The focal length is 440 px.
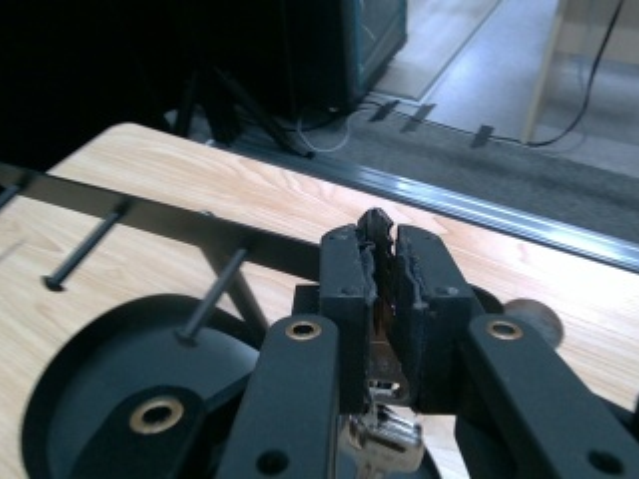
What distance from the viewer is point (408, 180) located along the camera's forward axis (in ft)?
4.790

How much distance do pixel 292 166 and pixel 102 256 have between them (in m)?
1.183

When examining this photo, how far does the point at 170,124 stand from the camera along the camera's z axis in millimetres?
1571

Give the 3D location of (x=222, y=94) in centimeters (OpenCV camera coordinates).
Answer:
(-34.1, -51.5, 156.0)

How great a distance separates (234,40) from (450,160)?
0.855 m

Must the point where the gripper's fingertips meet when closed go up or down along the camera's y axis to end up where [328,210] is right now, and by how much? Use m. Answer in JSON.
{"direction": "up", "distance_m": 0.036}

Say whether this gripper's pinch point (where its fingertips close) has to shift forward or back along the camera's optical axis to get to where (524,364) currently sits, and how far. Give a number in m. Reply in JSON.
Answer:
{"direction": "back", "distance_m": 0.051}

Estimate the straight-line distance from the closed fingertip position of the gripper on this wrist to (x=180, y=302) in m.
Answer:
0.272

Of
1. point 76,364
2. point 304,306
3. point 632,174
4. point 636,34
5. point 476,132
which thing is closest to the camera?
point 304,306

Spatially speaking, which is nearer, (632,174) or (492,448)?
(492,448)

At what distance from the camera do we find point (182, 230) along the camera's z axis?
18.2cm

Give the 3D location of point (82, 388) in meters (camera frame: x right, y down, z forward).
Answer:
(-0.181, 0.114, 0.341)

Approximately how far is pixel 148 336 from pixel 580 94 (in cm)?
187.8

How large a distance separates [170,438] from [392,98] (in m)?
1.887

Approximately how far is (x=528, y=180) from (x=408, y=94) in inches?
26.47

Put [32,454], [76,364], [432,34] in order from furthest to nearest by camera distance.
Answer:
[432,34]
[76,364]
[32,454]

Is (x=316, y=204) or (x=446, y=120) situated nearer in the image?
(x=316, y=204)

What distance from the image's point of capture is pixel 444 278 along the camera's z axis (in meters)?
0.082

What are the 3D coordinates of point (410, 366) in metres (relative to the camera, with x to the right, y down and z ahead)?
(0.018, 0.025, 0.084)

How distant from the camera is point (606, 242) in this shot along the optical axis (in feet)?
3.883

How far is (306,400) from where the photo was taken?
5.5cm

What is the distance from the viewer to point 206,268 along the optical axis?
0.405m

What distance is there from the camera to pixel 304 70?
5.288 feet

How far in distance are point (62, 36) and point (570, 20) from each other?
136.4 centimetres

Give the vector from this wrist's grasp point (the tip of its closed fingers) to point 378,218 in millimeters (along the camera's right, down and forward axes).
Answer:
(1, -12, 7)

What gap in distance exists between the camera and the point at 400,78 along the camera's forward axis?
190.5cm

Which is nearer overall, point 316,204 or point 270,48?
point 316,204
